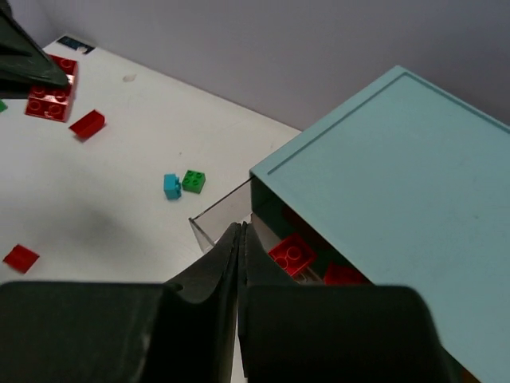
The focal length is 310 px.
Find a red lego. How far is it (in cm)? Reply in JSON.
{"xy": [20, 258], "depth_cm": 46.3}
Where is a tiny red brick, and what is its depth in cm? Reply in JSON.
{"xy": [292, 253], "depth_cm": 30.5}
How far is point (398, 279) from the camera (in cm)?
23.2
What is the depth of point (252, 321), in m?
0.03
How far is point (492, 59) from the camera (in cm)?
37.1
